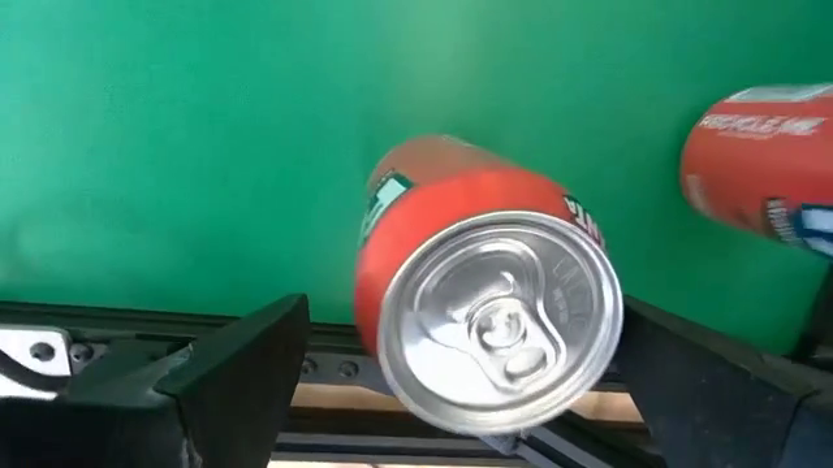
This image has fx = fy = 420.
Prompt: Let me know whether the red soda can exceeds 2.7 centimeters in width. Write 1 for yes and 0 for no.
Response: 1

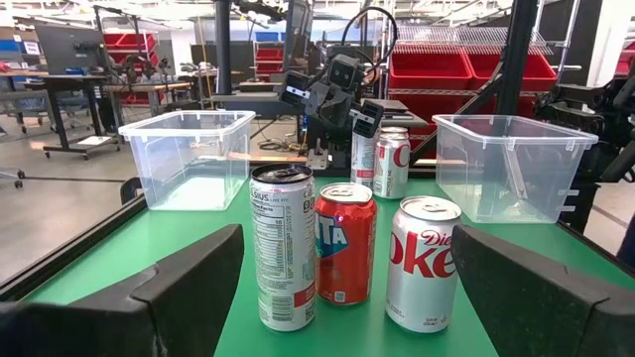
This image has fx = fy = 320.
Prompt: Let me know whether the tall can exceeds 2 centimeters in width. Write 1 for yes and 0 for no.
Response: 1

